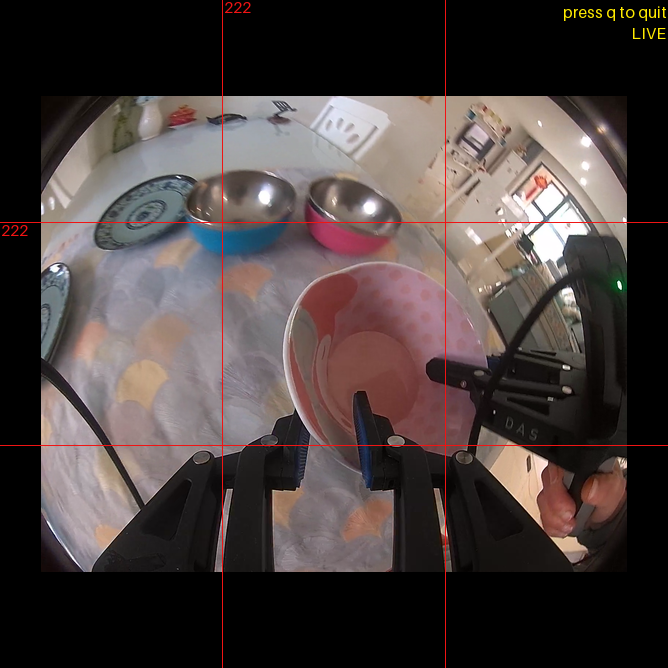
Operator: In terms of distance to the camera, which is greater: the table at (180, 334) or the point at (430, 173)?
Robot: the point at (430, 173)
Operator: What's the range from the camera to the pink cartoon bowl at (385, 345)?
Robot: 0.191 m
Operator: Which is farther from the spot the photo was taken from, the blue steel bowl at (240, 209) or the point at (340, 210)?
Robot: the point at (340, 210)
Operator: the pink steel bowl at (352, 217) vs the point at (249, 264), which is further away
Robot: the pink steel bowl at (352, 217)
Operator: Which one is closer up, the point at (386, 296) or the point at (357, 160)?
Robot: the point at (386, 296)
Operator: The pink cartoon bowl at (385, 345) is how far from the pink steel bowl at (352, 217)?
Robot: 0.192 m
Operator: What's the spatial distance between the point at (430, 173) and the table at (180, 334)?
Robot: 4.453 m
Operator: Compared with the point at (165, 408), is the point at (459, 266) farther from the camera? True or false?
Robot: true
